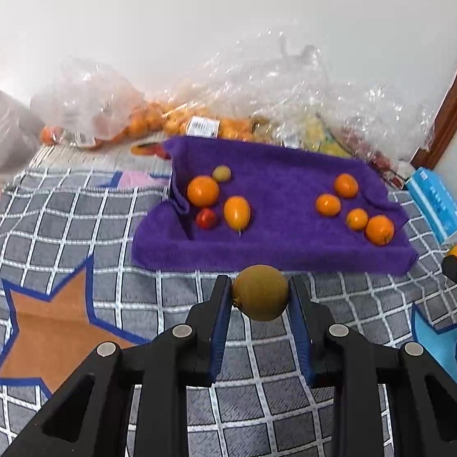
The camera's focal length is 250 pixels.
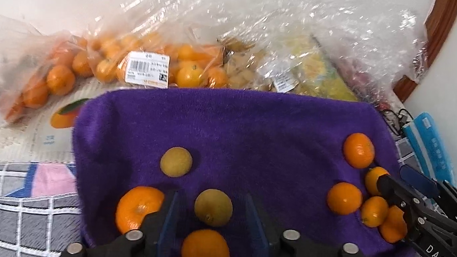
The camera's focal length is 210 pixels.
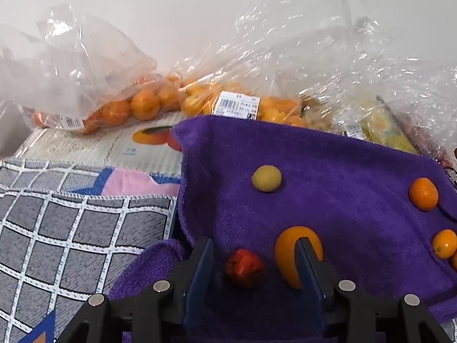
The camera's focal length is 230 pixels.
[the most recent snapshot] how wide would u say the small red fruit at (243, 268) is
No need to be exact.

23 millimetres

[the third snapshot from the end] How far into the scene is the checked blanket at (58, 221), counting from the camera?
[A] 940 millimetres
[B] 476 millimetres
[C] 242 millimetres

[C] 242 millimetres

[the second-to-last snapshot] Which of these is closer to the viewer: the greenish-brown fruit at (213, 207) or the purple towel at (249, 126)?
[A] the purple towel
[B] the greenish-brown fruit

[B] the greenish-brown fruit

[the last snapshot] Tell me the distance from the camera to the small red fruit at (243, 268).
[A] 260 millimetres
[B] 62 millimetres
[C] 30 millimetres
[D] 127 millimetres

[D] 127 millimetres

